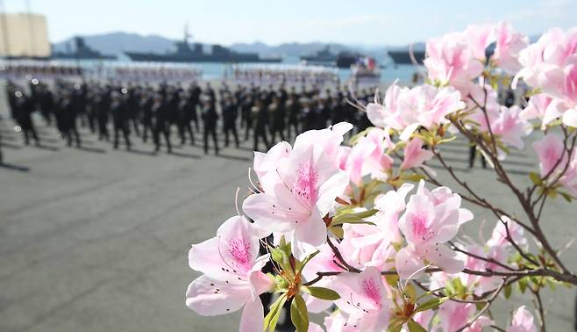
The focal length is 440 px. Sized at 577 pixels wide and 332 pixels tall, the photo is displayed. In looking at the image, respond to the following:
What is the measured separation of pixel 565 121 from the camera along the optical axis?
1.16 meters

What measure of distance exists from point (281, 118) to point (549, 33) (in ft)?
32.3

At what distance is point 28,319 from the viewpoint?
4465 mm

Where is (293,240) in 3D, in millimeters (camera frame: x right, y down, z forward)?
(10, 151, 892)

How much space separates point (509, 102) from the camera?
13055 mm

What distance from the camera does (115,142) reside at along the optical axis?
12.5 metres

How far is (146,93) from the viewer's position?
13.4 meters

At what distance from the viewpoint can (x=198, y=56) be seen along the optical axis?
3338 centimetres

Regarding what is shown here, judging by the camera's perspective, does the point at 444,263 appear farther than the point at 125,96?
No

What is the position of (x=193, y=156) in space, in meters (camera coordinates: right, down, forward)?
(-2.47, -0.24, 11.38)

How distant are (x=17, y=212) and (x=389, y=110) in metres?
7.79

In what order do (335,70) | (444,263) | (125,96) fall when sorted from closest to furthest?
(444,263), (335,70), (125,96)

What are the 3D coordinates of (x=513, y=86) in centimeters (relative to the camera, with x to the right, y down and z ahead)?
(79, -28, 153)

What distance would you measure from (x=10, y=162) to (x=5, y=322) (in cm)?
788

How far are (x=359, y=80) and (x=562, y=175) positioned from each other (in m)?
11.7

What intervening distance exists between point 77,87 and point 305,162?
18110 mm

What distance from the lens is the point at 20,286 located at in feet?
16.6

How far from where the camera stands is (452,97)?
1308 millimetres

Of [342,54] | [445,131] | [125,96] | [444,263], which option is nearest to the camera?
[444,263]

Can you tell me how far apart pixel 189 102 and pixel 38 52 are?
7451 centimetres

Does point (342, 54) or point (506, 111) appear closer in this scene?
point (506, 111)

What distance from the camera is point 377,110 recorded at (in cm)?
149

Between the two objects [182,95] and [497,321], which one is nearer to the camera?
[497,321]
